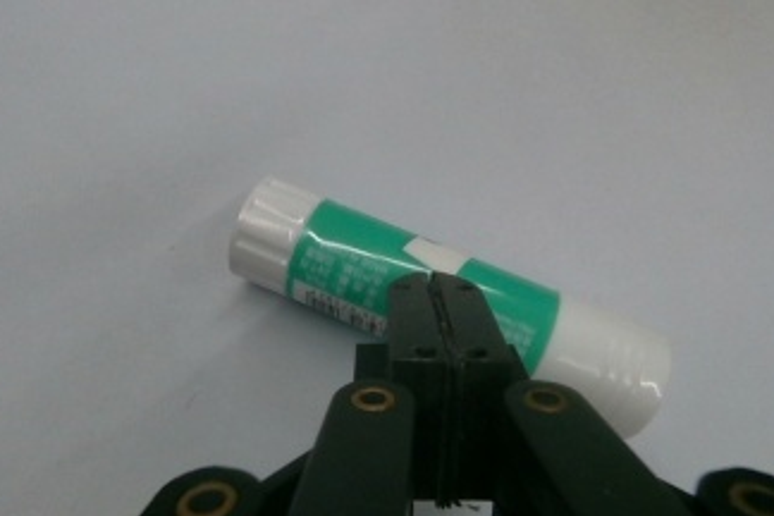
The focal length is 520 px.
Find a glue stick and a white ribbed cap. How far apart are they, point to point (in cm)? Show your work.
Glue stick: at (316, 252), depth: about 11.4 cm
White ribbed cap: at (278, 209), depth: about 11.7 cm
Gap in the image plane: about 1.3 cm
Depth gap = 11.7 - 11.4 = 0.3 cm
Distance = sqrt(gap in the image plane^2 + depth gap^2) = sqrt(1.3^2 + 0.3^2) = 1.3 cm
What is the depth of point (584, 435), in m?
0.063
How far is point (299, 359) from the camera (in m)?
0.127
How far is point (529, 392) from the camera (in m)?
0.072
